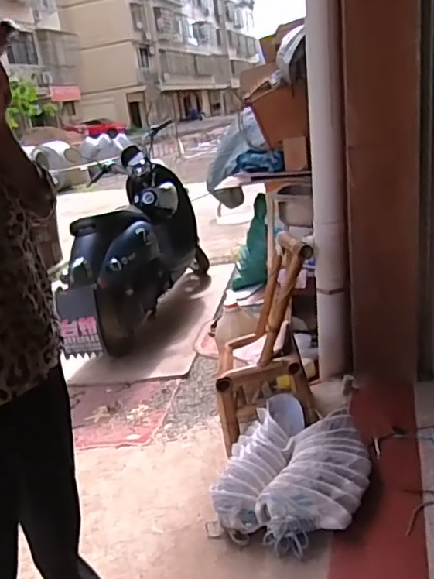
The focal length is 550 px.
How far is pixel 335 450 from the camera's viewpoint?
4.705 ft

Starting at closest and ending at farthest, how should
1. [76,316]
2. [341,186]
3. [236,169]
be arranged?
1. [341,186]
2. [76,316]
3. [236,169]

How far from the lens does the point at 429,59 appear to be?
1672 mm

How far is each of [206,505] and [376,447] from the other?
502 mm

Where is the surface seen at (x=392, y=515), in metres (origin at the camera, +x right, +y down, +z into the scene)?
(0.425, 0.548, 1.332)

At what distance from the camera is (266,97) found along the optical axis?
2652 mm

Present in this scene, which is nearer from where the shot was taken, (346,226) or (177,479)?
(177,479)

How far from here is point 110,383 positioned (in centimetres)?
242.7

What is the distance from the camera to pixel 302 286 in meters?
2.242

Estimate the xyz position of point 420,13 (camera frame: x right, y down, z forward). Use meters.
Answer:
(0.597, -0.810, 1.644)

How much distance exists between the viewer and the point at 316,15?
1.789m

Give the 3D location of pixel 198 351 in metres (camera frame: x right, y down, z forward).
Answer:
(-0.087, 0.289, 2.525)

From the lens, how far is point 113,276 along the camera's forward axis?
255.9 centimetres

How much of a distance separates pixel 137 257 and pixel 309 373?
1033 millimetres

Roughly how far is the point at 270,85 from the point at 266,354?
1569 mm

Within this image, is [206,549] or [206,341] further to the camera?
[206,341]

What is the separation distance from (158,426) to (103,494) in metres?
0.391

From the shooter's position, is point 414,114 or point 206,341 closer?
point 414,114

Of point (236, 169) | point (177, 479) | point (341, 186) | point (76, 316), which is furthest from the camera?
point (236, 169)

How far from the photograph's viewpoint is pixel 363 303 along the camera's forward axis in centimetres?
224.1

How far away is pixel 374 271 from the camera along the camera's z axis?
2.174 metres

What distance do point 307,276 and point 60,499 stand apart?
1423 mm

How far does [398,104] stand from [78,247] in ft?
5.041
